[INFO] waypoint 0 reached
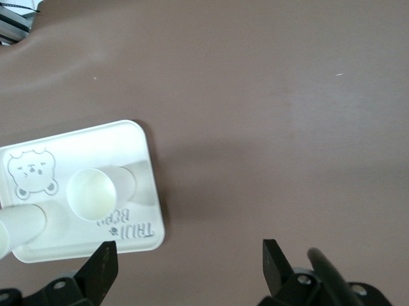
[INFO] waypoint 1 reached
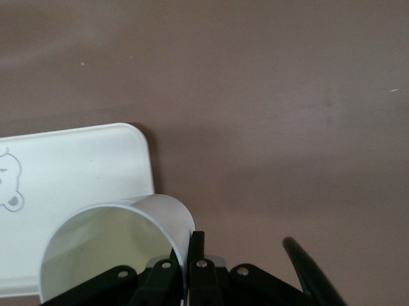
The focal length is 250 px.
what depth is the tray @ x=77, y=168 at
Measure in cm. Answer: 32.9 cm
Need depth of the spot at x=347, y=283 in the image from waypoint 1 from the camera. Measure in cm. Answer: 31.6 cm
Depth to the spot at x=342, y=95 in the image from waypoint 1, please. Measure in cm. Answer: 29.5 cm
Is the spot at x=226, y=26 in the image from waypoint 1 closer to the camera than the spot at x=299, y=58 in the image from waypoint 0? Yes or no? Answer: yes
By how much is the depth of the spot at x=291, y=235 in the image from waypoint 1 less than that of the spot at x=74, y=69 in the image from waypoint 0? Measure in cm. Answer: 10.6 cm
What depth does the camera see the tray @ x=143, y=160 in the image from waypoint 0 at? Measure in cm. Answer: 41.0 cm
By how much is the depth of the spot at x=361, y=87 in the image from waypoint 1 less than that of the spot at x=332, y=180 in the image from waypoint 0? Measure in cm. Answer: 6.9 cm
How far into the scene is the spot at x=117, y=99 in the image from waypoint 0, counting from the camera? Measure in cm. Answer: 41.3 cm
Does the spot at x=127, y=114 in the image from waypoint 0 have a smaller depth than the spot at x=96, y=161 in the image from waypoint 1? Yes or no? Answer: no
